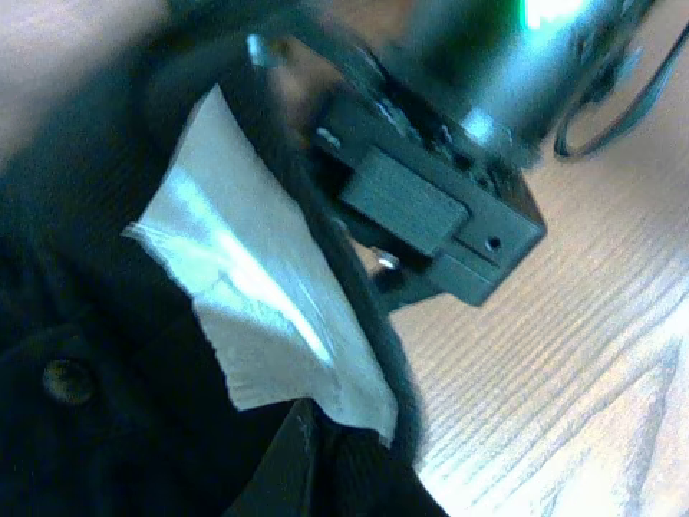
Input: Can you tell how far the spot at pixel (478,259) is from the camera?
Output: 0.120 m
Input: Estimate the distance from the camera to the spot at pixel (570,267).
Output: 0.258 m
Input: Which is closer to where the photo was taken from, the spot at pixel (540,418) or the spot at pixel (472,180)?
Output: the spot at pixel (472,180)
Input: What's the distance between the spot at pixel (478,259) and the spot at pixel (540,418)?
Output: 0.147 m
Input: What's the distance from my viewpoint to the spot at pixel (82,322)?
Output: 0.198 m
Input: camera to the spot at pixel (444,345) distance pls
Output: 0.227 m
